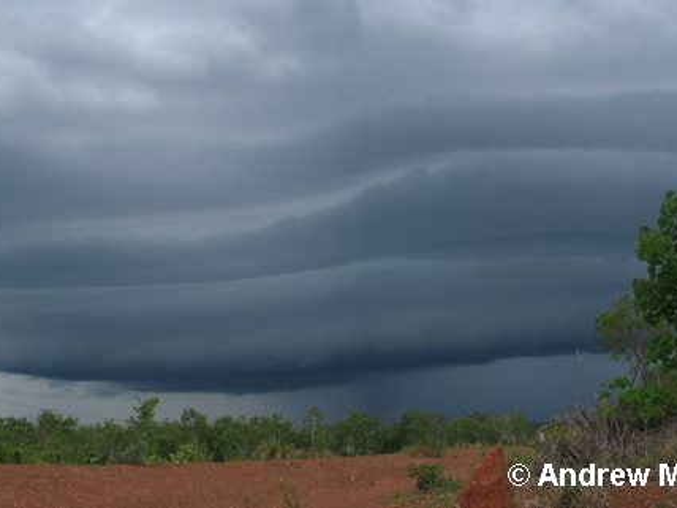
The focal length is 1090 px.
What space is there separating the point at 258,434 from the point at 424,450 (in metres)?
4.69

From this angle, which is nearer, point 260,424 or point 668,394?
point 668,394

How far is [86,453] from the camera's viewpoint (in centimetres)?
2183

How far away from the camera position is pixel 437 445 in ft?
87.0

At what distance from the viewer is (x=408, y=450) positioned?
88.0 feet

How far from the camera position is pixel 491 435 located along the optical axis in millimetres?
33249

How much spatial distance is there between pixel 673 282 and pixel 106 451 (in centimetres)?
1153

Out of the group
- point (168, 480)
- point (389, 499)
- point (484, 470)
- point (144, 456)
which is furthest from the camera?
point (144, 456)

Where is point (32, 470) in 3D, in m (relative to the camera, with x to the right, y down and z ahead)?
(-5.06, 3.58, 17.99)

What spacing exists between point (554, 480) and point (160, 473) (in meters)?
9.04

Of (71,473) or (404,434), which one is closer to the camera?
(71,473)

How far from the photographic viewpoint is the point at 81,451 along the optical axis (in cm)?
2195

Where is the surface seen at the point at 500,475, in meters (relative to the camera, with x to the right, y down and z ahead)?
(1.65, 2.25, 11.17)

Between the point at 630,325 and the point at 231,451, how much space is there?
9.58m

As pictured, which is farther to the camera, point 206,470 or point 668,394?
point 206,470

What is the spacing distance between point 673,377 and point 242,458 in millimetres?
9486

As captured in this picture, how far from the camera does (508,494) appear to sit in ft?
36.6

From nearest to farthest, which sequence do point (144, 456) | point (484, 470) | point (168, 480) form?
point (484, 470)
point (168, 480)
point (144, 456)

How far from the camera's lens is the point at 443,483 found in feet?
53.0

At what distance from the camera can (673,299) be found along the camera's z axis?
1715 cm

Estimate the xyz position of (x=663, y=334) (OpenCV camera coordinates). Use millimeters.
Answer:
(5288, 1313, 17915)

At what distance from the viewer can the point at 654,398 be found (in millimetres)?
15886

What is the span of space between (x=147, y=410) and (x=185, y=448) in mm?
1537
